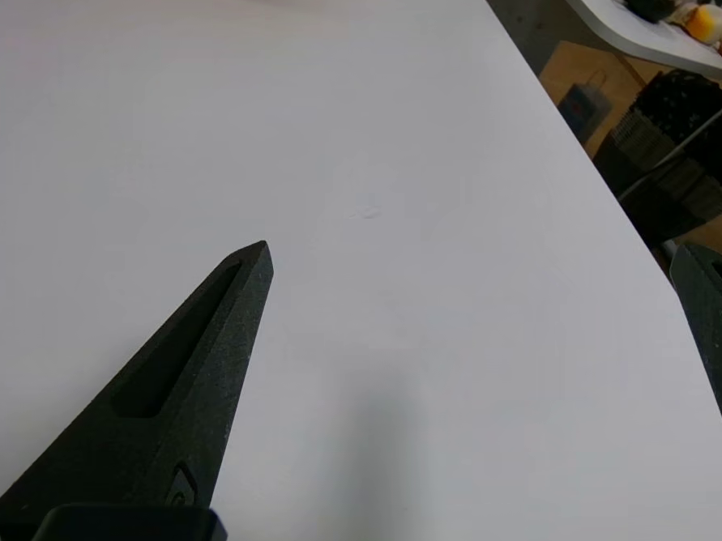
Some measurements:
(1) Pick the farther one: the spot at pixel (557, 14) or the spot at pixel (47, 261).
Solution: spot at pixel (557, 14)
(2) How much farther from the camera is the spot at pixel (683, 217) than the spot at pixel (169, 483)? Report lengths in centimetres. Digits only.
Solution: 127.4
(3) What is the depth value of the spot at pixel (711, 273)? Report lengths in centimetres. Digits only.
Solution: 9.7
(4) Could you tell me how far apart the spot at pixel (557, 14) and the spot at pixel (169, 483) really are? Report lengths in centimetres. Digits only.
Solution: 98.2
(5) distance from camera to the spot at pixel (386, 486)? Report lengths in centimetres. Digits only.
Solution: 19.2
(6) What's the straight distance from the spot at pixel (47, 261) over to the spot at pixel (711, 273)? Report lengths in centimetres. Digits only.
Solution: 22.0
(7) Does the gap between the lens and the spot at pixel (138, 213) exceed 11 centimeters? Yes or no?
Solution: Yes
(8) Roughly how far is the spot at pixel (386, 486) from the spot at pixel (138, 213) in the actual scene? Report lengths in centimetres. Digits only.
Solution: 15.5
